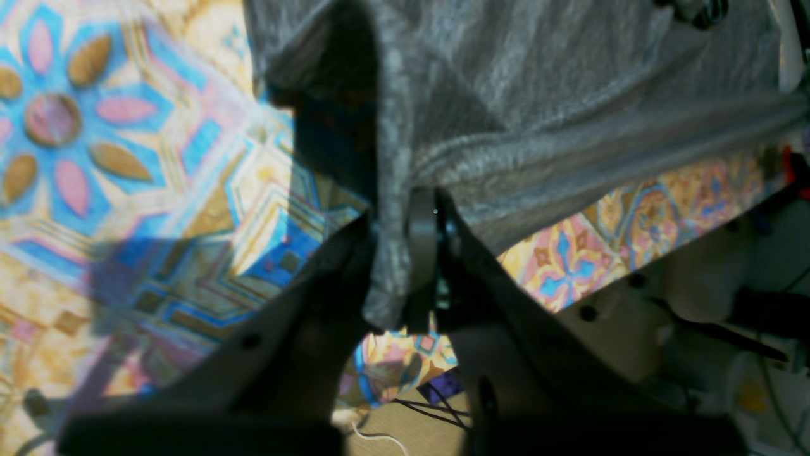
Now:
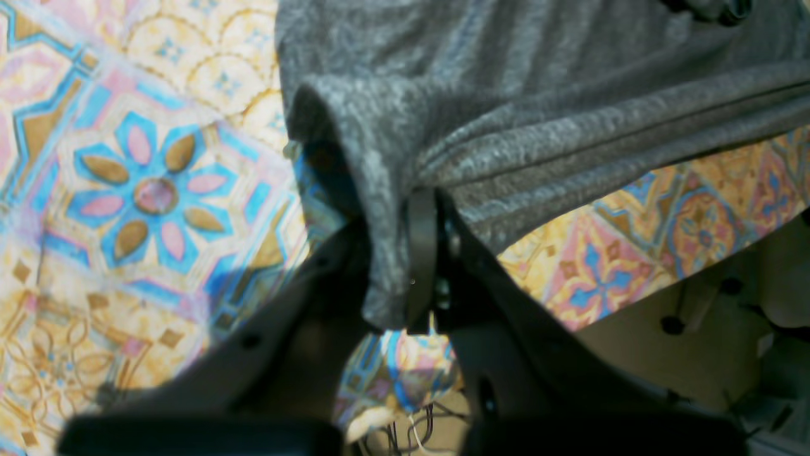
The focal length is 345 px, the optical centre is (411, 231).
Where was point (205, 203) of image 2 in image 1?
[124, 139]
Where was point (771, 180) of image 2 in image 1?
[713, 184]
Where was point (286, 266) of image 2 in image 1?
[237, 233]
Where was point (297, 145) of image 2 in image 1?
[260, 77]
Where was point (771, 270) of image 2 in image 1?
[673, 268]
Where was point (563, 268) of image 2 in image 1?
[537, 255]
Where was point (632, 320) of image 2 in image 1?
hidden
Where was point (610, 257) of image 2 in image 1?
[578, 246]
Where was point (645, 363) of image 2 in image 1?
hidden
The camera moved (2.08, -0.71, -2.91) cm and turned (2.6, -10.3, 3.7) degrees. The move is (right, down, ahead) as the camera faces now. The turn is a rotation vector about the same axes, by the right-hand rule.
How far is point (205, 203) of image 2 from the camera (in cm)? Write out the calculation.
In image 1: (124, 139)
Lens distortion: small
With the camera's turn undone = (124, 139) rotated by (-2.6, 10.3, -3.7) degrees = (214, 180)
Parallax in y = 180 − 203 = -23 px
Pixels from centre = 180 − 231 = -51 px
Depth = (focal length × move down − pixels from centre × move ahead) ÷ parallax = (345 × (-0.71) − (-51) × (-2.91)) ÷ (-23) = (-244.95 − 148.41) ÷ (-23) = -393.36 ÷ (-23) = 17.1 cm
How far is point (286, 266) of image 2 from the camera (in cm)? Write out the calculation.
In image 1: (237, 233)
Lens distortion: small
With the camera's turn undone = (237, 233) rotated by (-2.6, 10.3, -3.7) degrees = (310, 257)
Parallax in x = 310 − 286 = 24 px
Pixels from centre = 310 − 411 = -101 px
Depth = (focal length × move right − pixels from centre × move ahead) ÷ parallax = (345 × 2.08 − (-101) × (-2.91)) ÷ 24 = (717.6 − 293.91) ÷ 24 = 423.69 ÷ 24 = 17.7 cm
